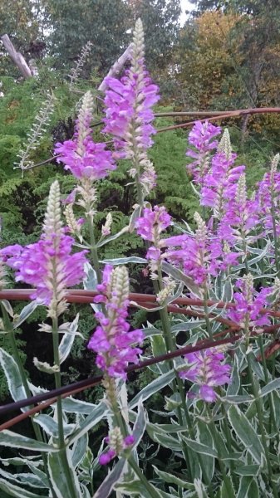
Q1. Estimate the camera's range to the green leaf at x=209, y=443. Report lengths in centimetres.
A1. 85.2

Q2. Can you see whether the purple flower spike at x=115, y=325 or the white-edged leaf at x=246, y=433 is farther from the camera?
A2. white-edged leaf

Q3. Give the 3D distance separating the green leaf at x=209, y=443 and the white-edged leaf at x=246, y=433. Report lengths in centimetres.
A3. 6.2

Q4. Relative to the camera, is the spot at pixel x=56, y=236 farther off than the spot at pixel x=5, y=327? Return a boolean.
A4. false

Q5. How far does the camera sit from the spot at pixel x=99, y=341 in centimetres?
A5. 61.1

Q6. what's the real distance the purple flower spike at x=115, y=325 to the spot at pixel x=5, y=327
Report lengths in centimetres.
A6. 16.4

Q7. Find the distance between the spot at pixel x=99, y=341 and the spot at pixel x=49, y=250. Report lengths in centimetres.
A7. 8.5

